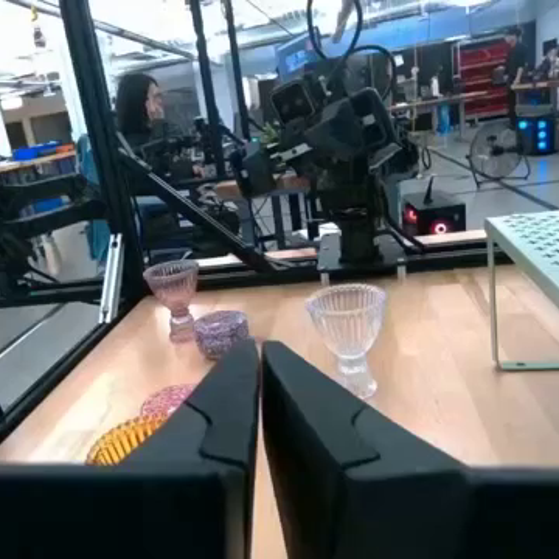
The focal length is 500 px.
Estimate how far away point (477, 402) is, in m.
0.410
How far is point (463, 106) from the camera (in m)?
4.682
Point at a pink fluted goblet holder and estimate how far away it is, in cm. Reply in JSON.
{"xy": [171, 277], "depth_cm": 60.5}
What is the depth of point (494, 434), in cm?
37.0
